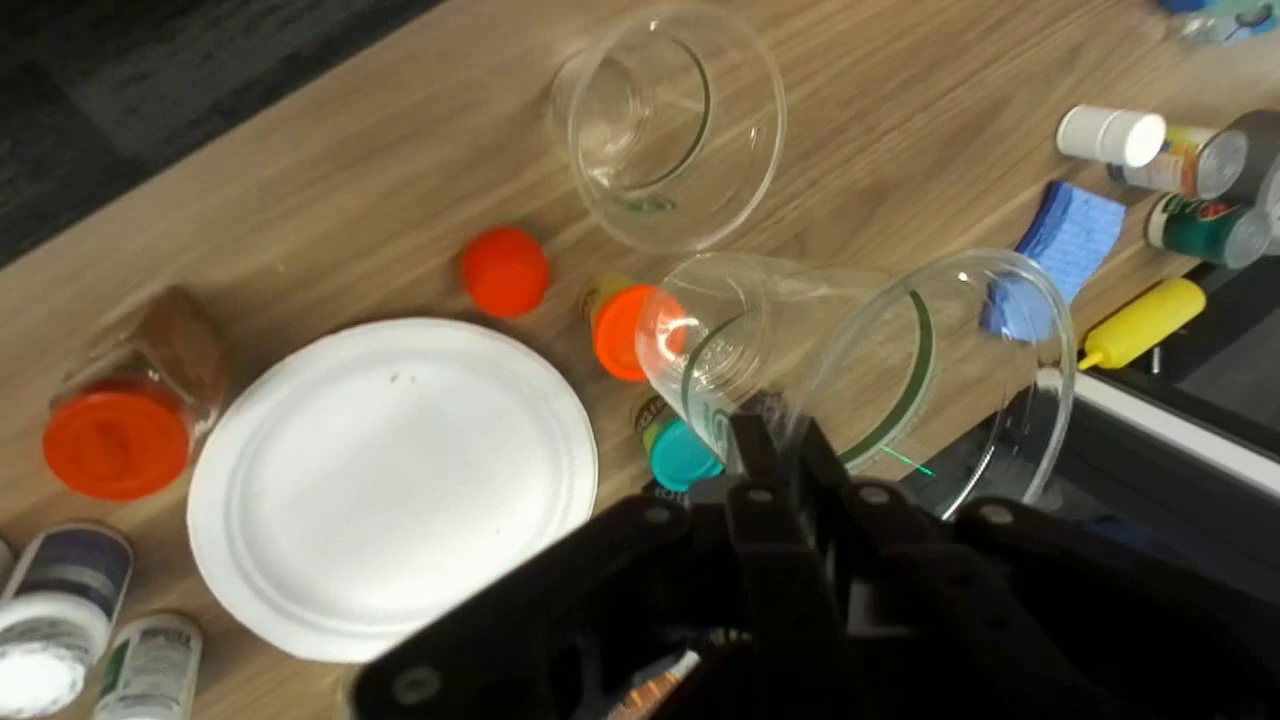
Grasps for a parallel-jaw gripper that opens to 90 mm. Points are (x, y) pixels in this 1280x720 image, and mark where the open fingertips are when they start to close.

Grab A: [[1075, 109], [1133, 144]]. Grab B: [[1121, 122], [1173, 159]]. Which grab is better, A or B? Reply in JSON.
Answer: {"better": "A", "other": "finger_hits_object"}

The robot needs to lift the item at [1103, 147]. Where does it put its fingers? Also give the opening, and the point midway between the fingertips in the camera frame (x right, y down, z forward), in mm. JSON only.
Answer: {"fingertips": [[1088, 174], [1116, 92]], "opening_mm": 53, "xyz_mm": [307, -154, 492]}

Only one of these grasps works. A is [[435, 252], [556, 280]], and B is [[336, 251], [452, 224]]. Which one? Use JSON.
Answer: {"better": "A", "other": "misses"}

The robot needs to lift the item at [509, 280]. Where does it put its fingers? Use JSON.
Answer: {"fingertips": [[450, 301], [549, 228]]}

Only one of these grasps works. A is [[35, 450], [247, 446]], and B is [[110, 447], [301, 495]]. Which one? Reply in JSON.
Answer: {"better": "A", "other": "finger_hits_object"}

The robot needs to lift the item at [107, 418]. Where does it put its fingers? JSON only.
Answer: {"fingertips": [[25, 376], [237, 441]]}

